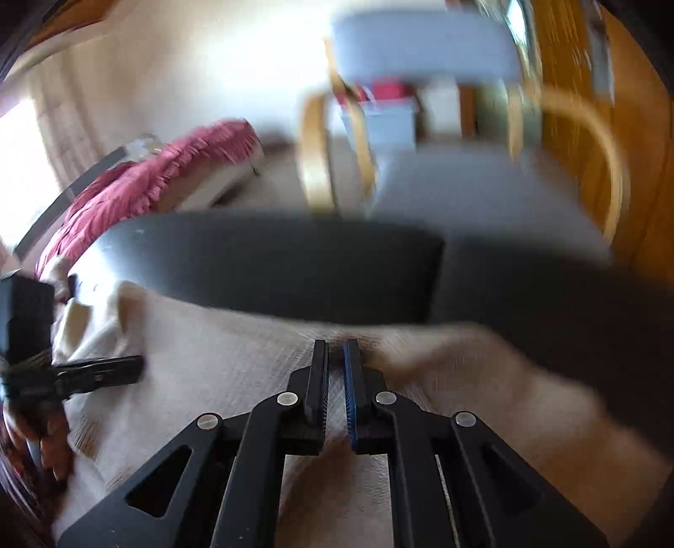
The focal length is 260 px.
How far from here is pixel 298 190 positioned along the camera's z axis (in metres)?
1.805

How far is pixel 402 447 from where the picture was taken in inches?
2.33

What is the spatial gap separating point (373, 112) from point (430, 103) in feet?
2.153

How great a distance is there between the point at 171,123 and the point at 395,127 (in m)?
2.647

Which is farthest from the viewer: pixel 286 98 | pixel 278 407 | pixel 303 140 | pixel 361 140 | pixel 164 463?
pixel 286 98

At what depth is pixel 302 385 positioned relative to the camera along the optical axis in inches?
3.73

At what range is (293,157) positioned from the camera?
247.7 cm

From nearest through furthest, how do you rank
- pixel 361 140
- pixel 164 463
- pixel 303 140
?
1. pixel 164 463
2. pixel 303 140
3. pixel 361 140

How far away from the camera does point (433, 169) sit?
1.400 ft

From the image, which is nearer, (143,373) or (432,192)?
(143,373)

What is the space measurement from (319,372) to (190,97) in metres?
3.263

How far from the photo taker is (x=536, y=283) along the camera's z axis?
135 millimetres

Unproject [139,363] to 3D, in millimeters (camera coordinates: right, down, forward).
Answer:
(-157, 64, 162)

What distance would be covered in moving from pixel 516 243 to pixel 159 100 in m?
3.639

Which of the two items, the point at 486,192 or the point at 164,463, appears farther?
the point at 486,192

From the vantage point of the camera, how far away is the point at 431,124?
187.4 centimetres

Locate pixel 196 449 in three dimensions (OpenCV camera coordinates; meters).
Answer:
(-0.039, 0.048, 0.057)

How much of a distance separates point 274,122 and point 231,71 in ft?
2.520

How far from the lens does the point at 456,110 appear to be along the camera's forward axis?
1750 millimetres

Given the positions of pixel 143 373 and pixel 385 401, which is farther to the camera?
pixel 143 373

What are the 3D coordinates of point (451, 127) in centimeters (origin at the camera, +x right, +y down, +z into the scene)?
(101.3, -132.4, 174.4)

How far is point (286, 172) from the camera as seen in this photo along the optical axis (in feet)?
7.260

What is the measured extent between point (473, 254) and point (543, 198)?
0.233 meters
